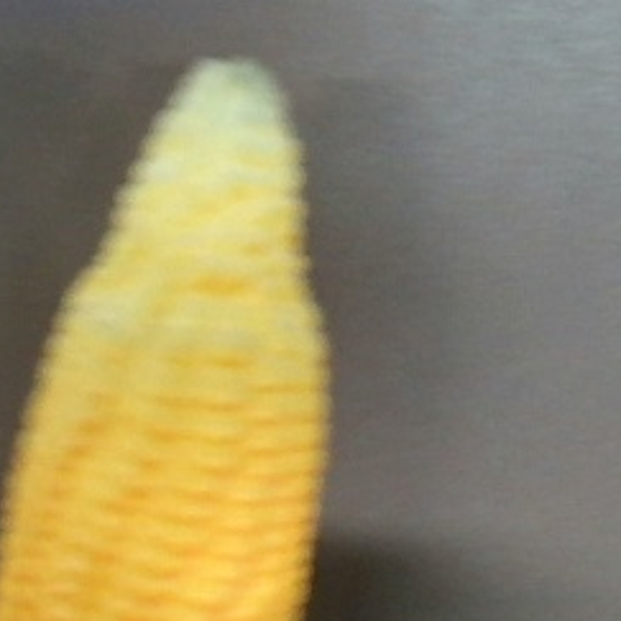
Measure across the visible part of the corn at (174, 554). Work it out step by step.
Actual size ≈ 4.1 cm
Opposite edges: (1, 529), (307, 574)
Size in the image = √((307 − 1)² + (574 − 529)²) = 309 px
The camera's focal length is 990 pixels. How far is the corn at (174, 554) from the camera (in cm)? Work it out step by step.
Depth = focal length × actual size ÷ size in the image = 990 × 4.1 ÷ 309 = 13.1 cm
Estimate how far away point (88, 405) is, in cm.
12.1
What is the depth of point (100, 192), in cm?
14.9
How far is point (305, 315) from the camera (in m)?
0.125
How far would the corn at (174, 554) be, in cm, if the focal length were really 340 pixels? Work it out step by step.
Depth = focal length × actual size ÷ size in the image = 340 × 4.1 ÷ 309 = 4.5 cm
